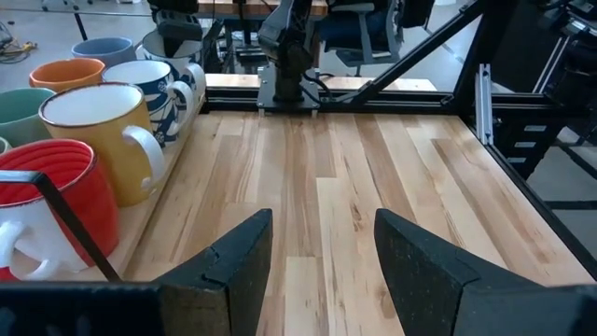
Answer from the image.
(1) How close are the fingertips to the teal mug at (23, 130), distance-wise?
[1] 177 mm
[2] 363 mm
Solution: [2] 363 mm
(2) How close are the fingertips to the red mug at (35, 233), distance-wise?
[1] 437 mm
[2] 246 mm
[3] 138 mm
[4] 78 mm
Solution: [2] 246 mm
